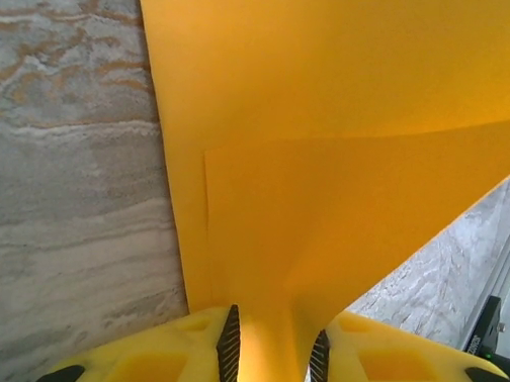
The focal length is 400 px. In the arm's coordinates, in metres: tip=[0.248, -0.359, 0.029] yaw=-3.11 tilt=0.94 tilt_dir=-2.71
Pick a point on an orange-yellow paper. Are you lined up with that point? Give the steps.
Orange-yellow paper: pixel (354, 84)
Where the gripper would land, going straight down: (244, 318)
Offset right in the picture ≈ 0.016 m
Offset up in the picture ≈ 0.057 m
Picture right, in the arm's axes = (cos(yaw), sin(yaw)) = (cos(-3.11), sin(-3.11)) = (-1.000, -0.032)
Picture up, in the arm's axes = (-sin(yaw), cos(yaw)) = (0.032, -1.000)
Move = offset right * picture right + offset up * picture up = 0.016 * (-1.000, -0.032) + 0.057 * (0.032, -1.000) = (-0.014, -0.058) m
Goal = tip + move = (0.248, -0.359) + (-0.014, -0.058) = (0.234, -0.417) m
Distance to move = sqrt((-0.014)^2 + (-0.058)^2) = 0.060 m
Lined up (within 0.02 m)? 0.060 >= 0.02, so no
